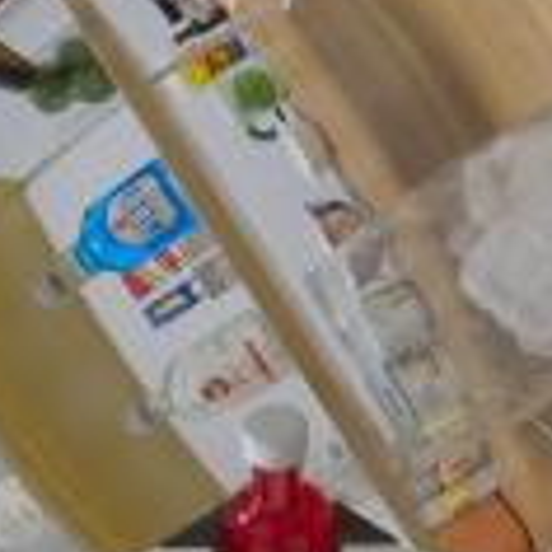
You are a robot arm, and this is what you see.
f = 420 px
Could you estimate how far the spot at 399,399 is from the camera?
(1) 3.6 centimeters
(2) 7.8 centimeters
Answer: (2) 7.8 centimeters
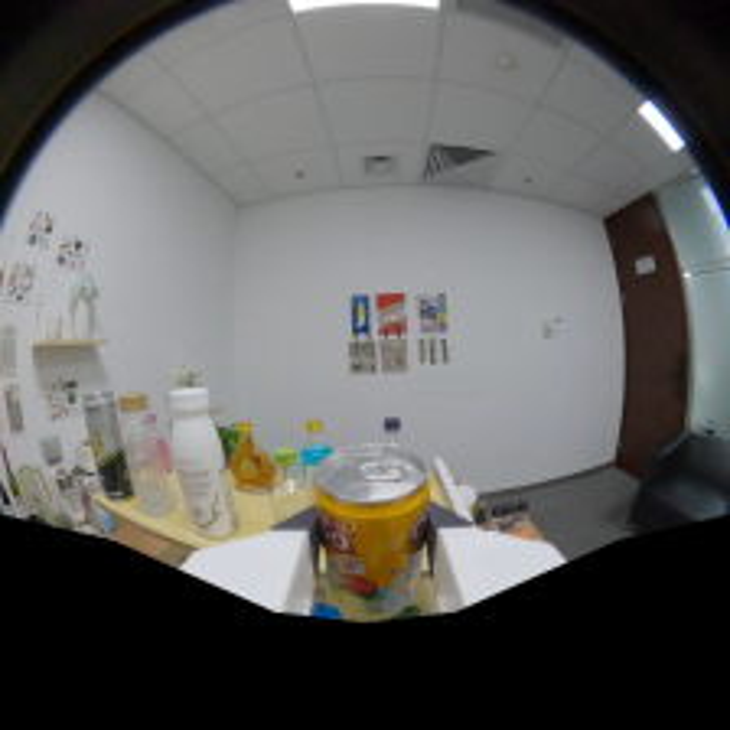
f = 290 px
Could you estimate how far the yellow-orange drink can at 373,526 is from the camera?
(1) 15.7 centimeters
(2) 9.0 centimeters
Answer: (2) 9.0 centimeters
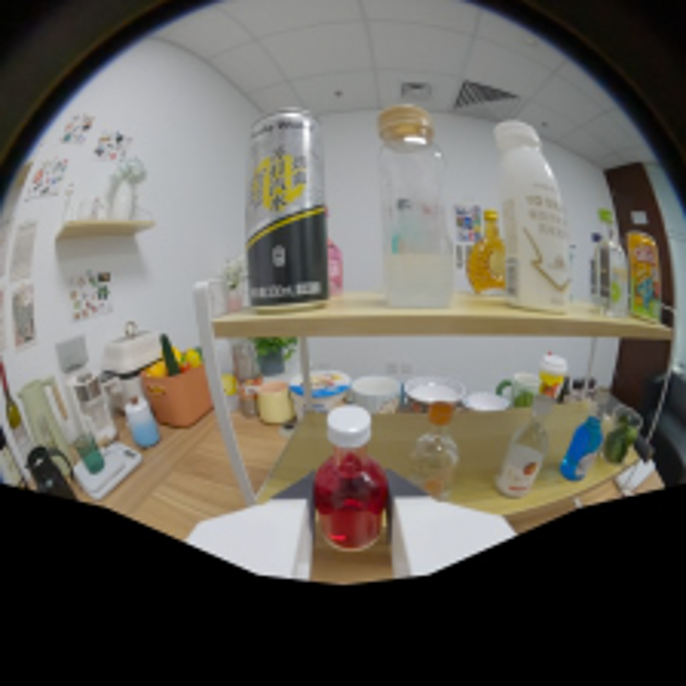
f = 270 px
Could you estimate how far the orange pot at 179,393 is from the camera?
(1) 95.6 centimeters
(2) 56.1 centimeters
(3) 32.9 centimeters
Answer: (2) 56.1 centimeters
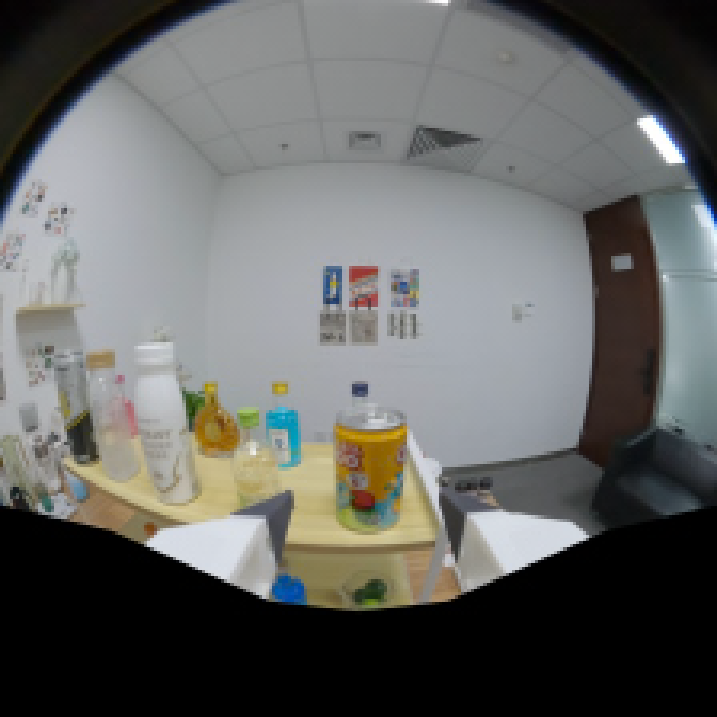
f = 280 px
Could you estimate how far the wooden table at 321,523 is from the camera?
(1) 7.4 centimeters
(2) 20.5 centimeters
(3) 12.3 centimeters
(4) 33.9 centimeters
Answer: (2) 20.5 centimeters
